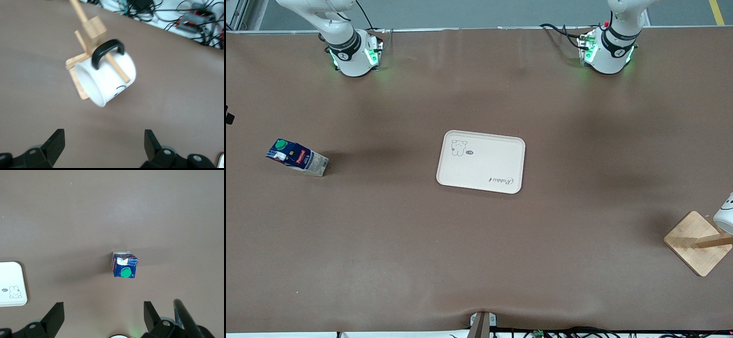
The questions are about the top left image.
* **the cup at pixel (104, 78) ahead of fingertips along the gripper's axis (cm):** 6.7
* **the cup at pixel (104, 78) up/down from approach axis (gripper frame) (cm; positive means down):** -6.8
